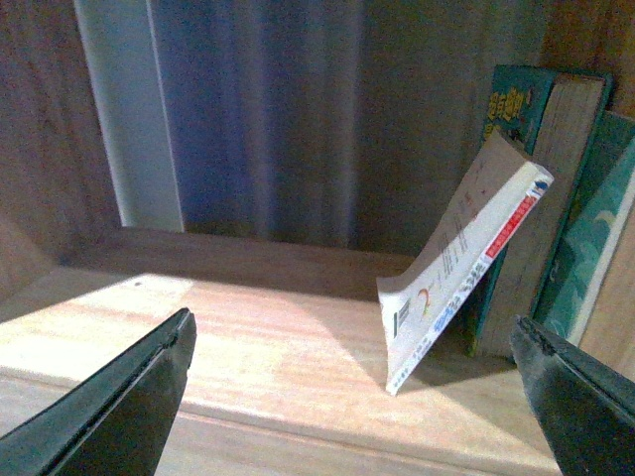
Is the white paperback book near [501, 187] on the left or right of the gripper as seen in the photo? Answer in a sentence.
The side of the gripper that the white paperback book near [501, 187] is on is the right.
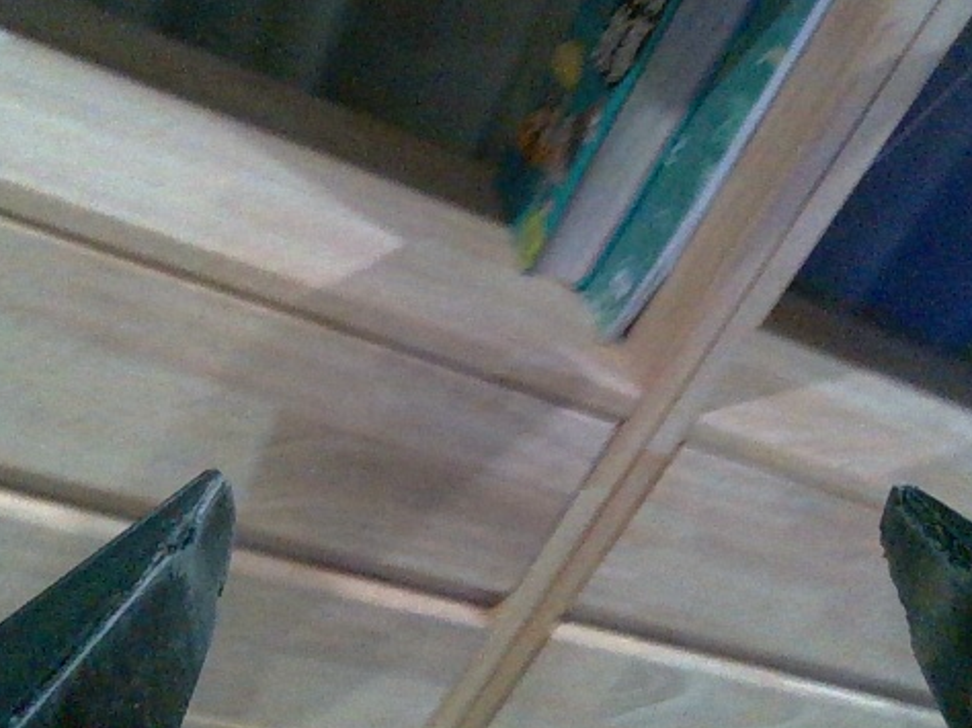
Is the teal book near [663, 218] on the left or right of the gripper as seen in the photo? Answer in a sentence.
The side of the gripper that the teal book near [663, 218] is on is the right.
